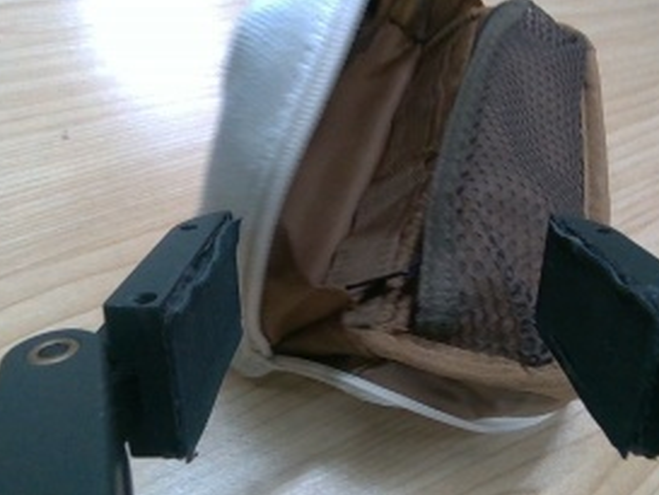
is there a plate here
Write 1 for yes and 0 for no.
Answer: 0
